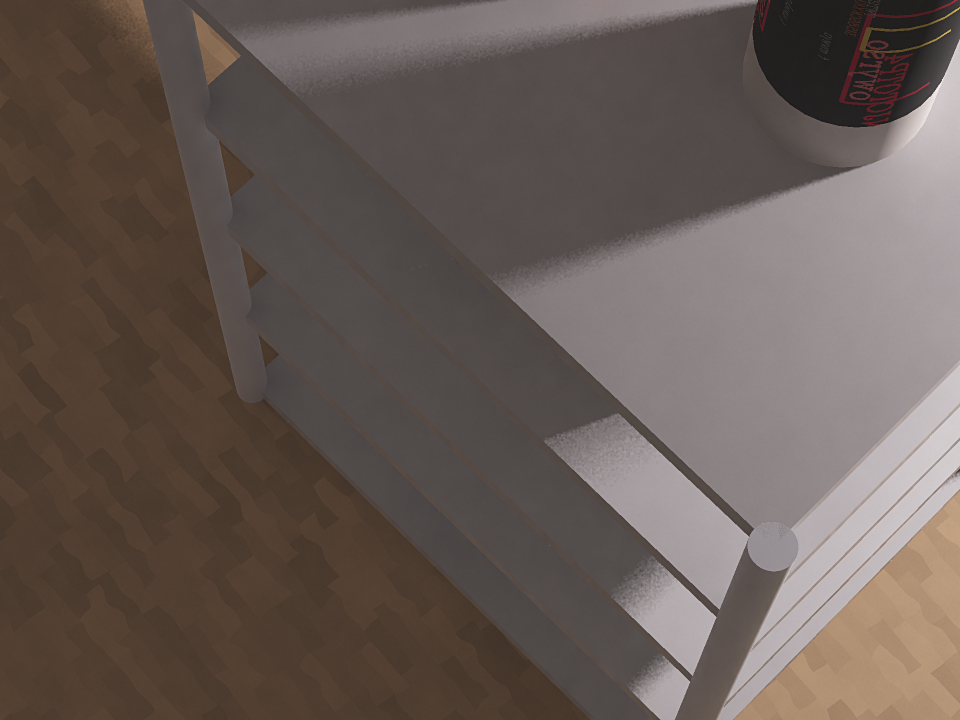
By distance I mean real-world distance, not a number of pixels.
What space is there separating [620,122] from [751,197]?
0.195ft

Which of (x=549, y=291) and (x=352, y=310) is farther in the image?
(x=352, y=310)

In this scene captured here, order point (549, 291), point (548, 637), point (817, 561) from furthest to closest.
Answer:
point (548, 637) > point (817, 561) > point (549, 291)

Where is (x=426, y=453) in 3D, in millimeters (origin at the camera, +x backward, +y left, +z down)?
(-1465, 28, 49)

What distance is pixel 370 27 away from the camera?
1.098m

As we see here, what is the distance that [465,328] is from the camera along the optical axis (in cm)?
120.1

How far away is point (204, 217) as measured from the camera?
4.408 ft

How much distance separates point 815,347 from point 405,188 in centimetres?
17.0

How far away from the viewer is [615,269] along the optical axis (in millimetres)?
1067

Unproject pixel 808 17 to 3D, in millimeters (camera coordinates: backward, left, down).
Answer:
(-977, -116, -121)

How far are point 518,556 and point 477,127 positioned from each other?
1.353ft

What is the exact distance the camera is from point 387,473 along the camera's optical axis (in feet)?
5.256

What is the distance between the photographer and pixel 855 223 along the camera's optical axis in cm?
107.4

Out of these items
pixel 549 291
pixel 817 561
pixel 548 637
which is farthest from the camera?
pixel 548 637

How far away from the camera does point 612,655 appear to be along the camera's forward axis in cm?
143.2

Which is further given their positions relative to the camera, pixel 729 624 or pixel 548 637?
pixel 548 637

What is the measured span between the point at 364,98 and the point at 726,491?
0.211 m

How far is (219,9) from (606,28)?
0.504 ft

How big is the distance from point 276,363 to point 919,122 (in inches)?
24.78

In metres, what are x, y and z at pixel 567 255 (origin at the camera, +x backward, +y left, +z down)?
(-1.068, -0.034, -0.040)

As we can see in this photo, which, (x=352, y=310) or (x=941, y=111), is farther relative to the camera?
(x=352, y=310)

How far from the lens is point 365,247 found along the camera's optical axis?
121.3cm

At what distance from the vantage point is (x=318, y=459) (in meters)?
1.619
